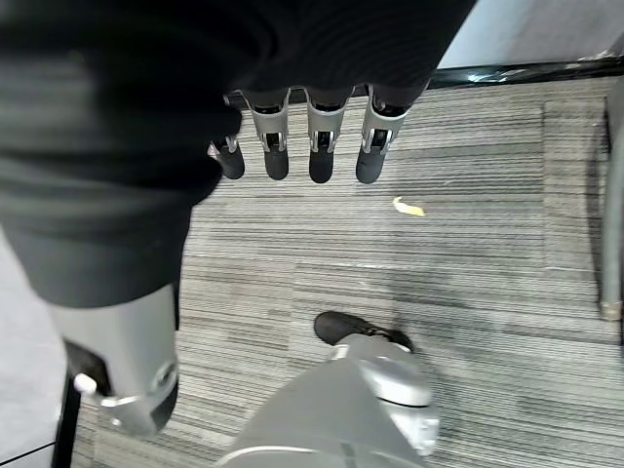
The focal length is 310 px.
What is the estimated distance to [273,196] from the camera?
0.700 meters

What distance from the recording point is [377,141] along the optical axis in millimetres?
146

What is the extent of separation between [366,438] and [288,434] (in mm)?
39

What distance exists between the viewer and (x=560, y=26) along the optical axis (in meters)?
0.476

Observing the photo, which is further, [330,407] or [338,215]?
[338,215]

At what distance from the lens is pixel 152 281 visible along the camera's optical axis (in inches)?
2.67

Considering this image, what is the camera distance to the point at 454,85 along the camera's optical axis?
0.583 metres

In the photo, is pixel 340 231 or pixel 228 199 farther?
pixel 228 199

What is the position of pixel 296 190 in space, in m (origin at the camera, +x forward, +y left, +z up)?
(0.680, 0.004, 0.131)

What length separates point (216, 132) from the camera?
68 millimetres

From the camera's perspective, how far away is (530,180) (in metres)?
0.528

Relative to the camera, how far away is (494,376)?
523mm

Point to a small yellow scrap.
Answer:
[410, 209]

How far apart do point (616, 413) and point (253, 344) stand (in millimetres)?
630

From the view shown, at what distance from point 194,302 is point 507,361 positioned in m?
0.654

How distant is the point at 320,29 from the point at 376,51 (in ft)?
0.057

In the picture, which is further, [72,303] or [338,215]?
[338,215]

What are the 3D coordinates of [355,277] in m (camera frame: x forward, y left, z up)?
(0.618, -0.114, -0.056)
